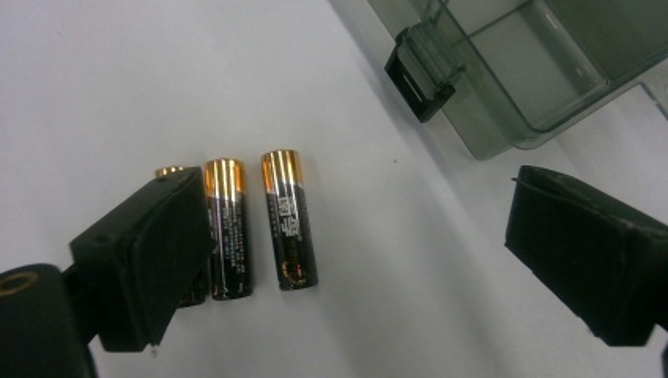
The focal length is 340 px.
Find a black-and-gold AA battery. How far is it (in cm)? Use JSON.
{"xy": [281, 167], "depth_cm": 12.4}
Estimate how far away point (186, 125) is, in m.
0.136
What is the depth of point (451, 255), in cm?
12.8
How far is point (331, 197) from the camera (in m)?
0.132
